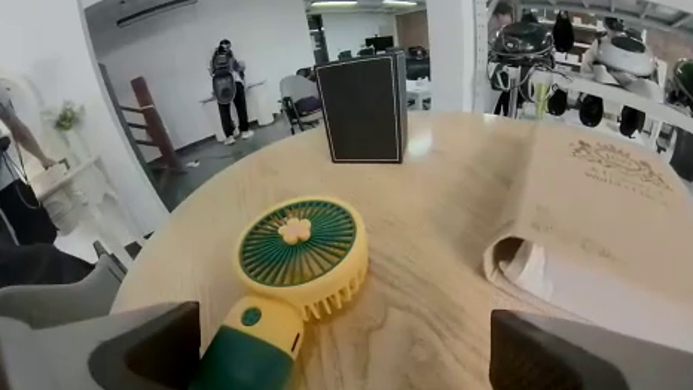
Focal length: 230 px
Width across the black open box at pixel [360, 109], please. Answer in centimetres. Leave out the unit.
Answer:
9.0
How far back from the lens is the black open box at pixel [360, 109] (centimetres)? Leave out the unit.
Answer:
22.9
